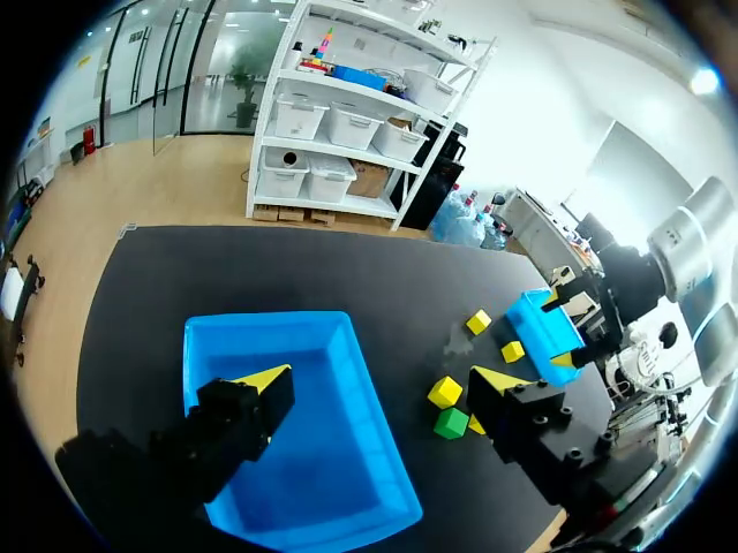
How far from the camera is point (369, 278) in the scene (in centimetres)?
40.8

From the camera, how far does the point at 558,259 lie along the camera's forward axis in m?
2.43

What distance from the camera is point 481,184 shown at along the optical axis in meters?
2.40

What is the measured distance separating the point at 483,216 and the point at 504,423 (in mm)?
1989

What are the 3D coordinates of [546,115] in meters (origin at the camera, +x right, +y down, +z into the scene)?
(1.890, -1.891, 1.786)

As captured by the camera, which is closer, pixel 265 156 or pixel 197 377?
pixel 197 377

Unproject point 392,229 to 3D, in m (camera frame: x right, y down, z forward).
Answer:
(0.098, -0.406, 1.879)

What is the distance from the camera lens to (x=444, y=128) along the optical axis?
4.344ft

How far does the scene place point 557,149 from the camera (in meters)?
2.15

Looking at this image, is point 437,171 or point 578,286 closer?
point 578,286

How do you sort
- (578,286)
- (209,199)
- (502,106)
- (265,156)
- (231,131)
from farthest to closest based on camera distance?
(231,131) > (502,106) > (209,199) > (265,156) > (578,286)

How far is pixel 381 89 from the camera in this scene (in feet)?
3.50

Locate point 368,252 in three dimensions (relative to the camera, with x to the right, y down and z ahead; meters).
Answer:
(-0.022, -0.053, 0.450)

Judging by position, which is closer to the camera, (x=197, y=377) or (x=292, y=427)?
(x=197, y=377)

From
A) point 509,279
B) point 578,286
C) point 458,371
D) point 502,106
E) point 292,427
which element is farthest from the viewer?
point 502,106

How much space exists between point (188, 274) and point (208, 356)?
13.6cm

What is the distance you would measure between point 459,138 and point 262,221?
1865mm

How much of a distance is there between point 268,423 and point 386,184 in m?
2.08

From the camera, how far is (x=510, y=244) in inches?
107.86

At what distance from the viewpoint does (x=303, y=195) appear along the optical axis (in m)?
1.48

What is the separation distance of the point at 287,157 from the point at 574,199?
3.62 meters

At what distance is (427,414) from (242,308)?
279 mm

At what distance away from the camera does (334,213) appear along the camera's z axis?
1661 millimetres
